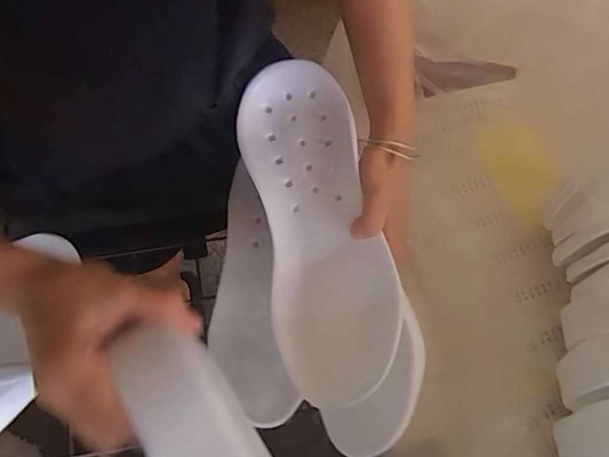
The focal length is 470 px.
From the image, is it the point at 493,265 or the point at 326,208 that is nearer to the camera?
the point at 326,208

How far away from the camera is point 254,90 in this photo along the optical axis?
419 millimetres

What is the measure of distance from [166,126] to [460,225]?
12.69 inches

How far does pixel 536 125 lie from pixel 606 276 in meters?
0.167

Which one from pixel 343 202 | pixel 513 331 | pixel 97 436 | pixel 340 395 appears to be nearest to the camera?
pixel 97 436

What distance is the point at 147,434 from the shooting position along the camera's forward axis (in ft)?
0.789

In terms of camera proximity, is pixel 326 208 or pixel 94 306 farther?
pixel 326 208

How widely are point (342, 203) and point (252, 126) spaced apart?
4.18 inches

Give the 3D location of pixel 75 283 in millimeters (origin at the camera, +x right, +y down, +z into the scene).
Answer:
(-136, 33, 277)

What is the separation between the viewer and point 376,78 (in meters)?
0.400

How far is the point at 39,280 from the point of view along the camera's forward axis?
272mm

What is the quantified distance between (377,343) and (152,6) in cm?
28.3

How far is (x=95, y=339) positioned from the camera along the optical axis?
0.260 m

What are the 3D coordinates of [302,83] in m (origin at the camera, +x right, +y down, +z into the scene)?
(-0.002, -0.133, 0.428)

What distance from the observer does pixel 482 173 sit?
21.64 inches

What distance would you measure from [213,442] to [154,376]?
4.8 centimetres

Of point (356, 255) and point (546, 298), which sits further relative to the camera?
point (546, 298)

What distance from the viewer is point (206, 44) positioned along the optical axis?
0.288 meters

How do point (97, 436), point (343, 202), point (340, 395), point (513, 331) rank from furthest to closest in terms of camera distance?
1. point (513, 331)
2. point (343, 202)
3. point (340, 395)
4. point (97, 436)

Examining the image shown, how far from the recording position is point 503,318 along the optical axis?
18.73 inches

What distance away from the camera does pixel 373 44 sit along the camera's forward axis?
395mm

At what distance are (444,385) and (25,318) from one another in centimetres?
35.0

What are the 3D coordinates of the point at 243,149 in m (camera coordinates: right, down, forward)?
(-0.054, -0.070, 0.413)
